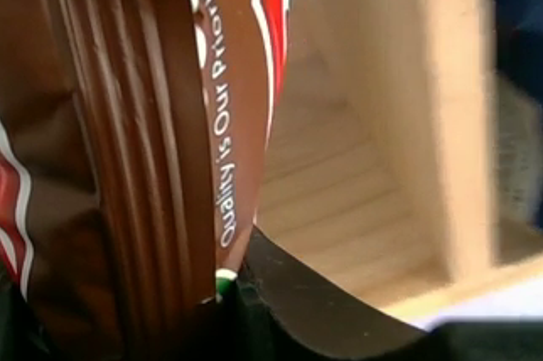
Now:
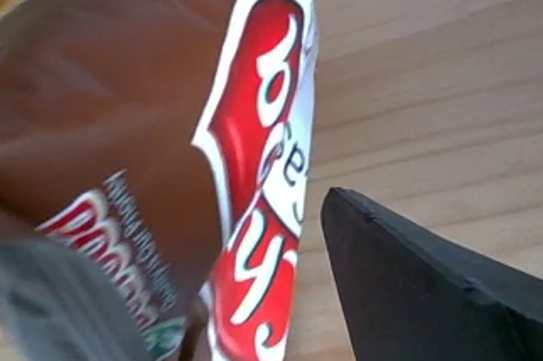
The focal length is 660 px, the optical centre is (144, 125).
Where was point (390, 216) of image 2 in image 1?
on the gripper
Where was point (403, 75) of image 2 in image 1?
hidden
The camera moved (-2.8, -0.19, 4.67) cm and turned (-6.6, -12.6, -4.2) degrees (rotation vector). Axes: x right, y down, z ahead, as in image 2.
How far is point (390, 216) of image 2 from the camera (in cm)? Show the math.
Match in image 1: it moves with the camera, so can't triangulate
Depth by eye ≈ 12.7 cm
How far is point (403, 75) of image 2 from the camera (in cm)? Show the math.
Match in image 1: hidden, so can't triangulate
Depth by eye ≈ 26.3 cm
